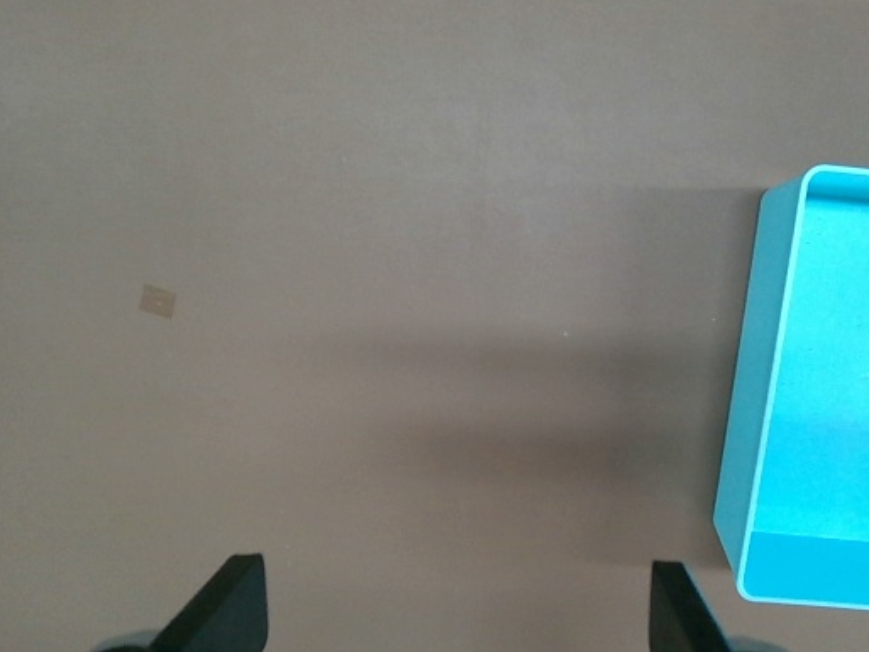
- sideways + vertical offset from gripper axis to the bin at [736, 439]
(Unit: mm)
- right by 200 mm, down by 65 mm
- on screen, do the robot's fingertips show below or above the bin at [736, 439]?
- below
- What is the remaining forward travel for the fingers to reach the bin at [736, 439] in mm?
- 362 mm
